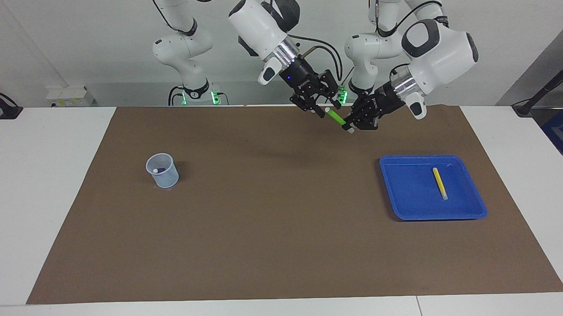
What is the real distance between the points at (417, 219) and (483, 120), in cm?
66.5
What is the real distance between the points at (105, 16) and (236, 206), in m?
1.368
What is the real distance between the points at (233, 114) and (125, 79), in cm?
111.3
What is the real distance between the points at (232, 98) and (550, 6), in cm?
203.2
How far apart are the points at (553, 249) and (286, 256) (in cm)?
87.9
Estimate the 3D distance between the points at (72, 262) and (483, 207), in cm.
135.8
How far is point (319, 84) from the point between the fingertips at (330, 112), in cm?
9.0
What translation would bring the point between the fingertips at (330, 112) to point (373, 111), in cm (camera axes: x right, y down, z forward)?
10.8, 0.3, -2.7
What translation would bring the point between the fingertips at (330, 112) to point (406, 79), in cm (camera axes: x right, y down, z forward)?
16.2, -6.1, -10.0
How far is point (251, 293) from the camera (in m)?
0.789
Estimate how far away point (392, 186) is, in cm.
98.3
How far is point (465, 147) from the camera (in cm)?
112.5
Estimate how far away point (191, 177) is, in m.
1.016
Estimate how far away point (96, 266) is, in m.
0.827
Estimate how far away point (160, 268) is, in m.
0.827
